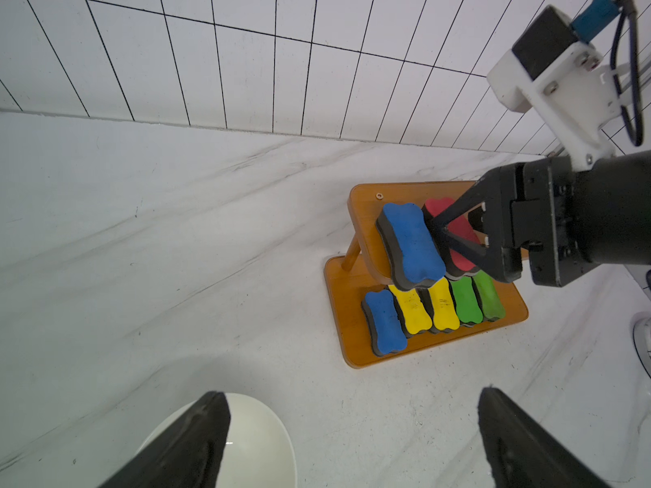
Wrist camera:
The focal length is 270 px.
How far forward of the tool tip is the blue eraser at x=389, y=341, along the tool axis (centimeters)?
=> Approx. 16.9 cm.
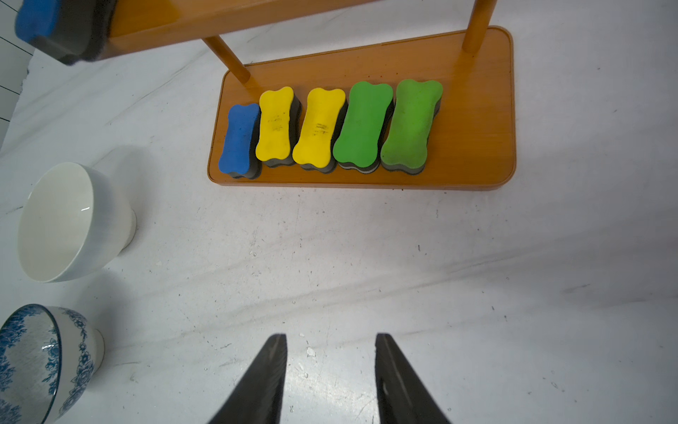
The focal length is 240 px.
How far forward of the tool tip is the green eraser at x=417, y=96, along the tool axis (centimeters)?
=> Approx. 15.1 cm.
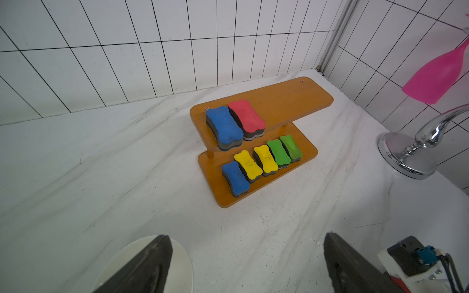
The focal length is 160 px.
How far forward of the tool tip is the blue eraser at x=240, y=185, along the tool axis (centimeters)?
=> Approx. 20.2 cm.
